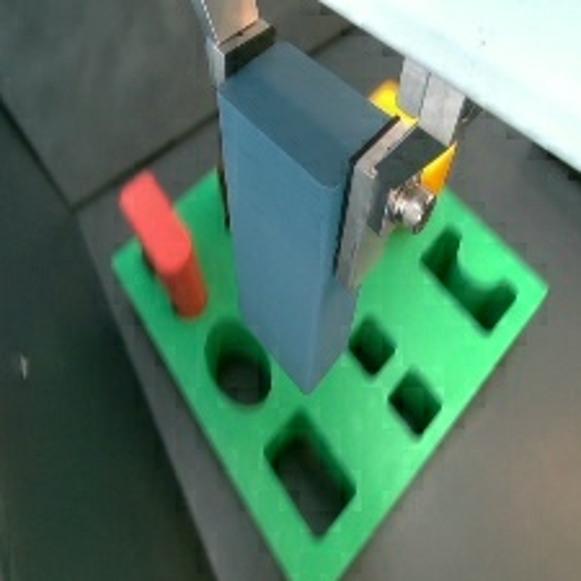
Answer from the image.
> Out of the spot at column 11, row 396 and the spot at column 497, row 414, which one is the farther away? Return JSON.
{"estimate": "spot at column 497, row 414"}
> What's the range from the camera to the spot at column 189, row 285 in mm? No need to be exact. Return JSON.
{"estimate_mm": 263}
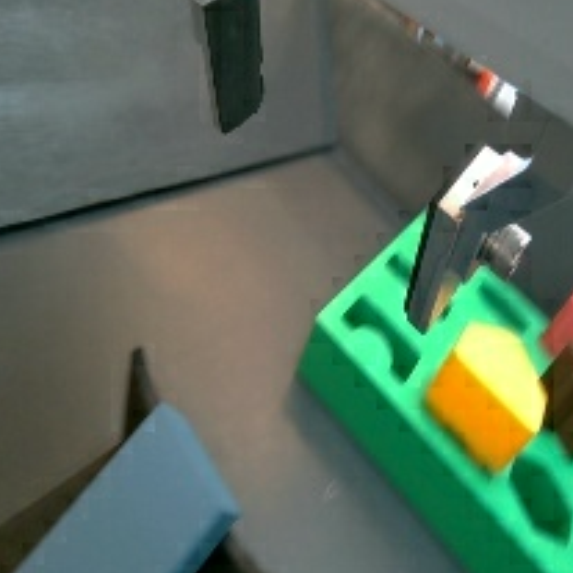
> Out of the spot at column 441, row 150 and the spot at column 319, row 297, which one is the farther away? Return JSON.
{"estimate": "spot at column 441, row 150"}
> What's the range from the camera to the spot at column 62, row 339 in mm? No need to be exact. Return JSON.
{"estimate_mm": 308}
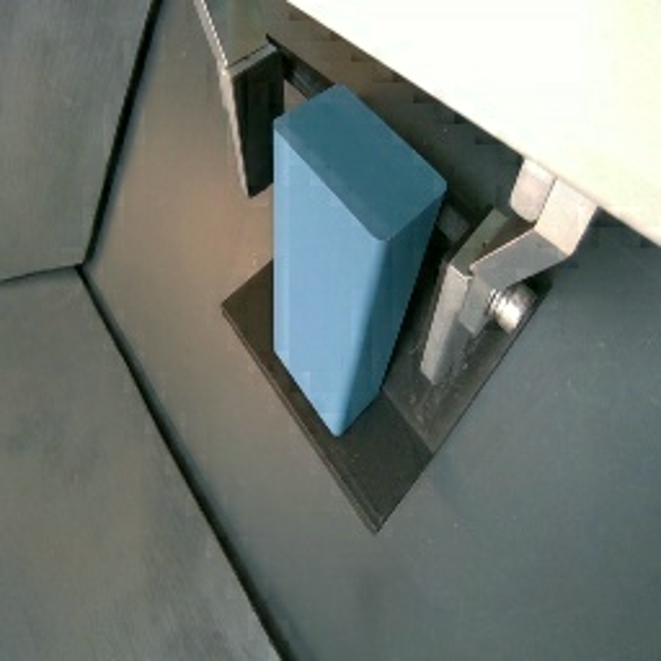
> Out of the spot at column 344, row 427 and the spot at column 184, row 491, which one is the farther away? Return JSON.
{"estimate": "spot at column 184, row 491"}
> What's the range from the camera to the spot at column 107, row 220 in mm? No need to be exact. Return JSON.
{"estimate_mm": 341}
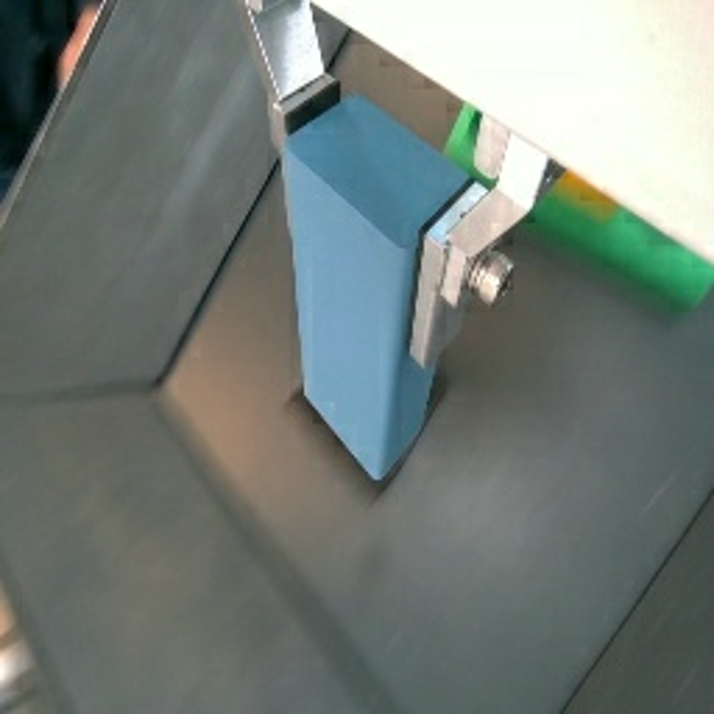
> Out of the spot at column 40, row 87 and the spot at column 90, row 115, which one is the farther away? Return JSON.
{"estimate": "spot at column 40, row 87"}
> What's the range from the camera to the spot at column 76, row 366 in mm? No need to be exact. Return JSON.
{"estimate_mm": 527}
